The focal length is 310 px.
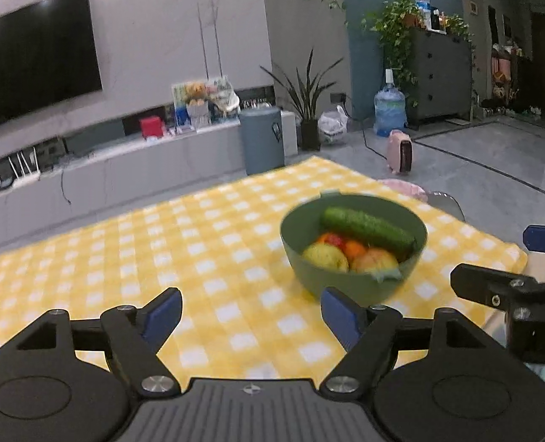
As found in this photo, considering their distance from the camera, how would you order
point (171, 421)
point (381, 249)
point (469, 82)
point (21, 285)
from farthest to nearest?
point (469, 82), point (21, 285), point (381, 249), point (171, 421)

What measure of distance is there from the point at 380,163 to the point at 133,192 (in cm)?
160.2

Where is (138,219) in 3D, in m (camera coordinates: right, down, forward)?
(-0.296, -0.004, 0.654)

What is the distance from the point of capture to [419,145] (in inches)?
89.17

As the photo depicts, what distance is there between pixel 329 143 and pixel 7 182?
2363mm

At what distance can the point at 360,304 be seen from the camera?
359mm

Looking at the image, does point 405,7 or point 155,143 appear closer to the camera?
point 155,143

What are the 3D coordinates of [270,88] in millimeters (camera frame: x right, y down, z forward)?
(-7, -996, 2211)

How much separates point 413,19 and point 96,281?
3.06m

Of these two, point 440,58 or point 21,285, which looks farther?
point 440,58

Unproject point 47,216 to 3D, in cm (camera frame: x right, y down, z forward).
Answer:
(-135.5, -2.7, 154.8)

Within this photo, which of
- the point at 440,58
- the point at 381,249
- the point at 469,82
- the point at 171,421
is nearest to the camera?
the point at 171,421

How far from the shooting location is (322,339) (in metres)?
0.35

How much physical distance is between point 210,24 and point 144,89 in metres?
0.64

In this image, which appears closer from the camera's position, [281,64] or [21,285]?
[21,285]

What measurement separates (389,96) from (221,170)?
1.51m

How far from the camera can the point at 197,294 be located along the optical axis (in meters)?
0.43

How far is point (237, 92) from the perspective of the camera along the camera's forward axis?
6.935 feet

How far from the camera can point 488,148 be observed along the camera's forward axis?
217.6cm

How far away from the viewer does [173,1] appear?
5.303 feet

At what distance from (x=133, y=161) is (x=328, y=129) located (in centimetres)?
143.0

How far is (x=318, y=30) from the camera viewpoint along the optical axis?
2172 millimetres

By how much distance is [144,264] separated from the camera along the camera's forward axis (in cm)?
50.2
